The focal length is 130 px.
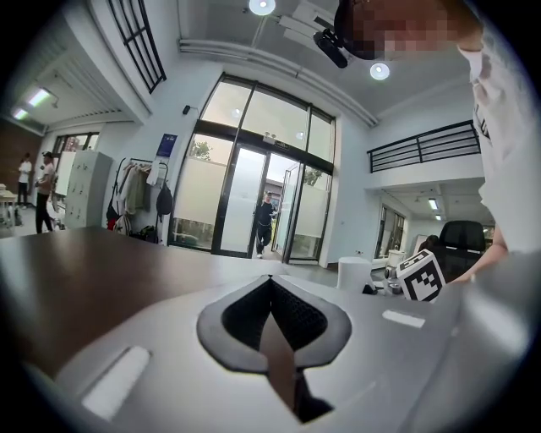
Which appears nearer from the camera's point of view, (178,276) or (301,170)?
(178,276)

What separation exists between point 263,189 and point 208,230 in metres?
1.392

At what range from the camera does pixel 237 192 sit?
2.525 m

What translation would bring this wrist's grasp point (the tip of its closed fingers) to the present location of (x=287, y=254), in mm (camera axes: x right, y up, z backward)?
(395, -869, -2701)

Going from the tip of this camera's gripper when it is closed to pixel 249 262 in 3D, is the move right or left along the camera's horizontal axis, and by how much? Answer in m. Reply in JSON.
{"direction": "left", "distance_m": 0.113}

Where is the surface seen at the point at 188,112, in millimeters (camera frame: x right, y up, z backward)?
(-1581, 1963, -1831)

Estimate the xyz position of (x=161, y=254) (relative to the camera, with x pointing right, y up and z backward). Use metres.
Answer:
(-0.471, -0.176, -0.442)

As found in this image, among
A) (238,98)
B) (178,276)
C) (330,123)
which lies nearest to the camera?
(178,276)

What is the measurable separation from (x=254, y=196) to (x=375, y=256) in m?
4.912

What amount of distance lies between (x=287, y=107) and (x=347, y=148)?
196.1cm

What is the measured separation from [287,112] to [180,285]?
3812 millimetres

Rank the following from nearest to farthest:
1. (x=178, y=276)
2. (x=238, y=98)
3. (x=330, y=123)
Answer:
(x=178, y=276) → (x=238, y=98) → (x=330, y=123)

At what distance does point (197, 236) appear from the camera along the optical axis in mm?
2332

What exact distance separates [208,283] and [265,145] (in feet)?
9.195

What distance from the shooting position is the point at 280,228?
3.293 m

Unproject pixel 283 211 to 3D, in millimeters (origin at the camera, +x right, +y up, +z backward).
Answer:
(345, 43, -3231)

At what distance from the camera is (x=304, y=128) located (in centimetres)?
293.9

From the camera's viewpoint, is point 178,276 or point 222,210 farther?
point 222,210

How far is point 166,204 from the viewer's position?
1.590 m

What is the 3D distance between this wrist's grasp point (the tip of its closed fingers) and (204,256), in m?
0.572

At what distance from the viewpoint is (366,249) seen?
336.9cm

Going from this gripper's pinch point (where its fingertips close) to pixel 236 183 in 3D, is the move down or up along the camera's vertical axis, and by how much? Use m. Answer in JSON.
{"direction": "up", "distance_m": 0.653}

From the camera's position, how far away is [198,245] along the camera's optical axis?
234.6cm

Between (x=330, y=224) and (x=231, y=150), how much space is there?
2.837 meters

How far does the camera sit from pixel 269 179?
298.4 cm

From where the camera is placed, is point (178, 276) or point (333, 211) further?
point (333, 211)

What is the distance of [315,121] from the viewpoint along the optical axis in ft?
10.081
